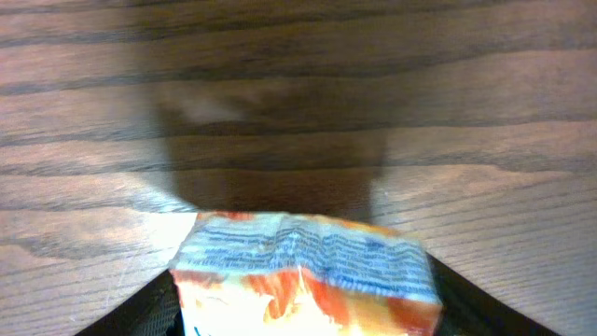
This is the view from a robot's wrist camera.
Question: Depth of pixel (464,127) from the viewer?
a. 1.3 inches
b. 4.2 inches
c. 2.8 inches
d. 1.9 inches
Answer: b

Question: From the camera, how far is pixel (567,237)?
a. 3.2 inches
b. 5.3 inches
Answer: b

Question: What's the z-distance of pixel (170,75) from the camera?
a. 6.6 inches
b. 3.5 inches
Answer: b

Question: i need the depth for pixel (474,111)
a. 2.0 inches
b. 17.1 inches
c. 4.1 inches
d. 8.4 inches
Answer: c

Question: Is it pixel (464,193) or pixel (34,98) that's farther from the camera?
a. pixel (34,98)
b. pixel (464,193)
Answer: b

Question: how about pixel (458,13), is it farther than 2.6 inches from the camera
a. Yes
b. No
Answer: a

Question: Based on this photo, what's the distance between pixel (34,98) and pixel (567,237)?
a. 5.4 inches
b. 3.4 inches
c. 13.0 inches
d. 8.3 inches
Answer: d

